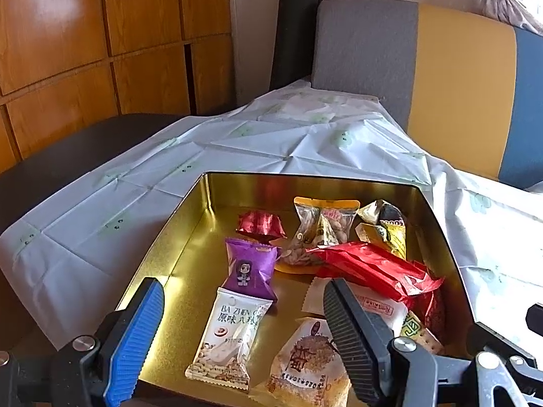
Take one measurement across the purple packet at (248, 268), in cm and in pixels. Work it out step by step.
True size ~ 4.1 cm
Edge pixels: (228, 268), (273, 270)
Size in the image = sqrt((273 - 228)**2 + (270 - 268)**2) = 45 px
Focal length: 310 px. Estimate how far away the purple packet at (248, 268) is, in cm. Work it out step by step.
Distance = focal length * true size / size in the image = 310 * 4.1 / 45 = 28.2 cm
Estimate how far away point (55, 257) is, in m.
0.338
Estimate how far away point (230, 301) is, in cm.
25.8
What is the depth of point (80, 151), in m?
0.634
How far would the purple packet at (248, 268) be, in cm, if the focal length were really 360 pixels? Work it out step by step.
Distance = focal length * true size / size in the image = 360 * 4.1 / 45 = 32.8 cm
